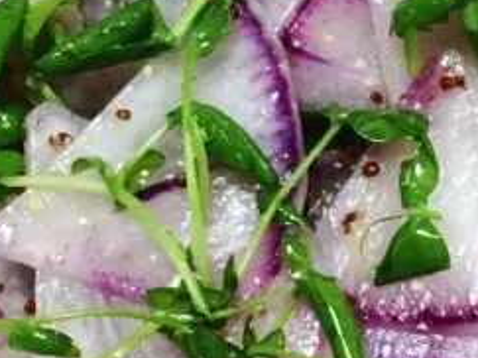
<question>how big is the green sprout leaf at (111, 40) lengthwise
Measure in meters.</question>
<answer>0.017 m</answer>
